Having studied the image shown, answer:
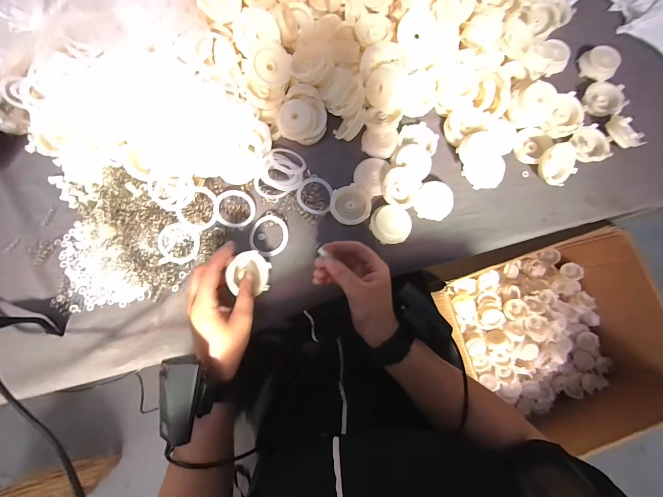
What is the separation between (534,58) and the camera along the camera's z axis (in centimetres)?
39.2

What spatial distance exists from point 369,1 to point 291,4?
0.112 meters

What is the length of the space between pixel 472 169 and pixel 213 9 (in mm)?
410

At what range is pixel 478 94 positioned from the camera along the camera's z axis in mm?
395

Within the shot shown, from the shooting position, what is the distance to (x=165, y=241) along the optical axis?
37.4 centimetres

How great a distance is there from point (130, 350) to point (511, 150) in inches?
23.00

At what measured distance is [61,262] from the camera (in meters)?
0.380

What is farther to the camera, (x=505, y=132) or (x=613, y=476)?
(x=613, y=476)

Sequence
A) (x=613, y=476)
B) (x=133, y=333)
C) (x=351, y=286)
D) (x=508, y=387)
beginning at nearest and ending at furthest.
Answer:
1. (x=351, y=286)
2. (x=133, y=333)
3. (x=508, y=387)
4. (x=613, y=476)

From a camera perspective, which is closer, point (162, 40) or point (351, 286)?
point (351, 286)

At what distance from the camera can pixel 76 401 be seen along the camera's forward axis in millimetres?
981

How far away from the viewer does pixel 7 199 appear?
39.7 cm

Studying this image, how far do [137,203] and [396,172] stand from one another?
0.347 m

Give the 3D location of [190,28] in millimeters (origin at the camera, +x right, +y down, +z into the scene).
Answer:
(-184, -288, 366)

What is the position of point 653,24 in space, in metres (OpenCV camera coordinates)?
(0.518, -0.361, 0.451)

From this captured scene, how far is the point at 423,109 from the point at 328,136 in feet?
0.489

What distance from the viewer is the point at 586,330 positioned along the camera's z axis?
829 mm

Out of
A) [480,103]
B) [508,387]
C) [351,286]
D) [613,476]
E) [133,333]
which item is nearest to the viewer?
[351,286]

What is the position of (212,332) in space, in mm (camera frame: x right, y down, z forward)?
(-119, 84, 281)

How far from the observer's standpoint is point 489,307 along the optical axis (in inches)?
29.67

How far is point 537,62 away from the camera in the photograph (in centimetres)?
39.8

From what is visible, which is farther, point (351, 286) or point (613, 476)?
point (613, 476)

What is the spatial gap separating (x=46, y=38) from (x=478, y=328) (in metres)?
0.966
